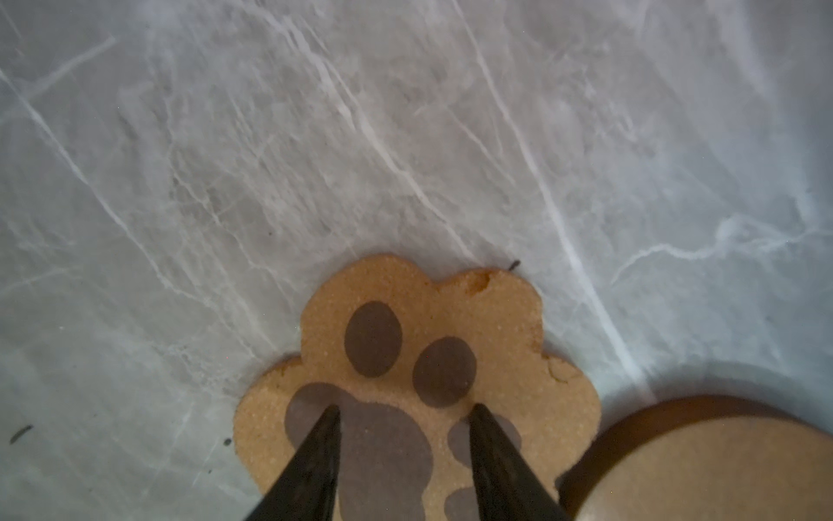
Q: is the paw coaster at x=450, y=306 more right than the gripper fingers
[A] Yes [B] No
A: [A]
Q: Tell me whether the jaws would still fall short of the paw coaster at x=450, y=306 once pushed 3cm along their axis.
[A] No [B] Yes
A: [A]
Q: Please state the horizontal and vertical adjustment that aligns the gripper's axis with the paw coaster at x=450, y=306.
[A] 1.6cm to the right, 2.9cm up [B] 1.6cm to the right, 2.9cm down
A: [A]
